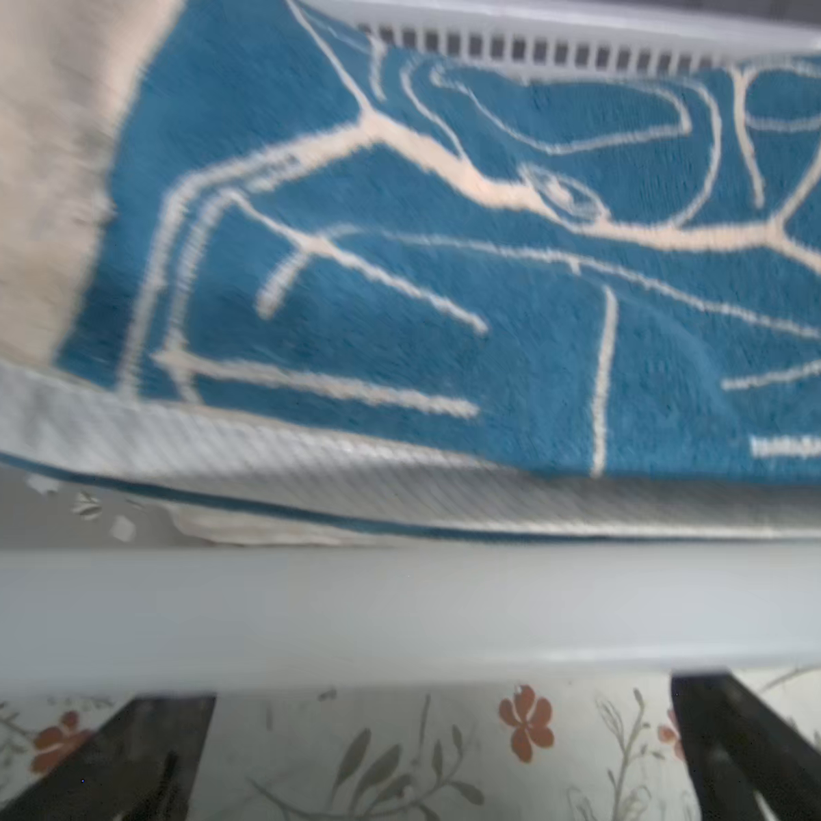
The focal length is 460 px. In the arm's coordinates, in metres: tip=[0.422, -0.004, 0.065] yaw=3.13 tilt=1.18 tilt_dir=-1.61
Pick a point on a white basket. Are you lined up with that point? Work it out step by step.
White basket: pixel (548, 38)
Where the gripper would land if lowered straight down: (427, 725)
Offset right in the picture: about 0.048 m
Offset up in the picture: about 0.233 m
Picture right, in the arm's axes = (cos(yaw), sin(yaw)) = (cos(3.13), sin(3.13)) = (-1.000, 0.012)
Picture up, in the arm's axes = (-sin(yaw), cos(yaw)) = (-0.012, -1.000)
Move = offset right * picture right + offset up * picture up = 0.048 * (-1.000, 0.012) + 0.233 * (-0.012, -1.000) = (-0.051, -0.232) m
Target = tip + move = (0.422, -0.004) + (-0.051, -0.232) = (0.371, -0.236) m
Distance to move = sqrt((-0.051)^2 + (-0.232)^2) = 0.238 m
Lined up (within 0.02 m)? 0.238 >= 0.02, so no
